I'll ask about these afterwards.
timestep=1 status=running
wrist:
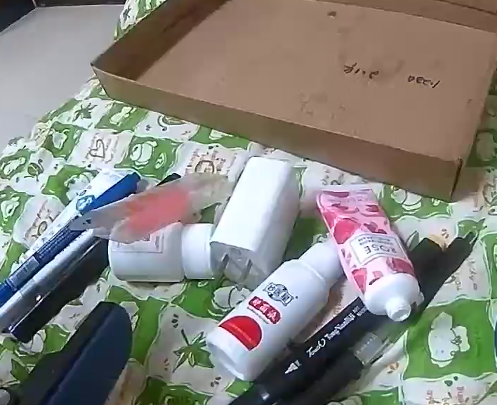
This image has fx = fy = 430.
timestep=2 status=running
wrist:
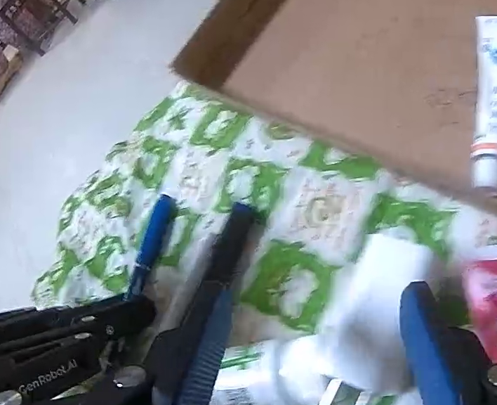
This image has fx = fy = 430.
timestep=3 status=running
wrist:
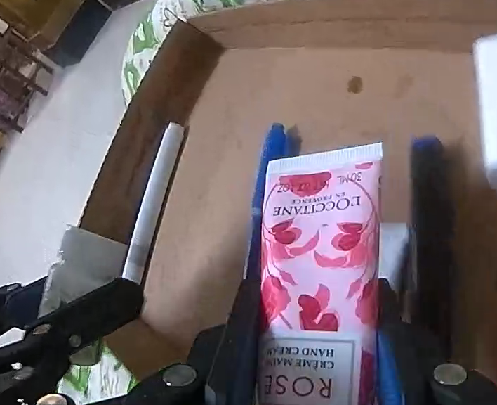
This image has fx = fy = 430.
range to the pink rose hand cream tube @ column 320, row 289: 0.103 meters.
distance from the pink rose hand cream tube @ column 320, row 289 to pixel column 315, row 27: 0.172 meters.
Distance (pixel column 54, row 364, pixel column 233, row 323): 0.081 meters.
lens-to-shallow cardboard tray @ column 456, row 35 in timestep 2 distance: 0.204 meters.
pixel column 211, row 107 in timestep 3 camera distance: 0.289 meters.
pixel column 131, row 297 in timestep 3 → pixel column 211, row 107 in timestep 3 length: 0.156 meters.
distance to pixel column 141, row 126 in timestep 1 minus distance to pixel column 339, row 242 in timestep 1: 0.118 meters.
